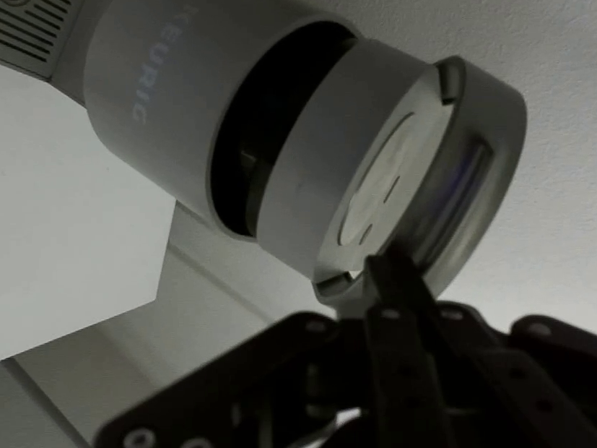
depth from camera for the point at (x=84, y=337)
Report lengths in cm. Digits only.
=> 112.7
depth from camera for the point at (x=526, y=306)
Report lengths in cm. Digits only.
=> 63.6
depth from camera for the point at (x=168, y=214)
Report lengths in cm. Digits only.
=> 62.9
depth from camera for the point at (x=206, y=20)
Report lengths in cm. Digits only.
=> 21.6
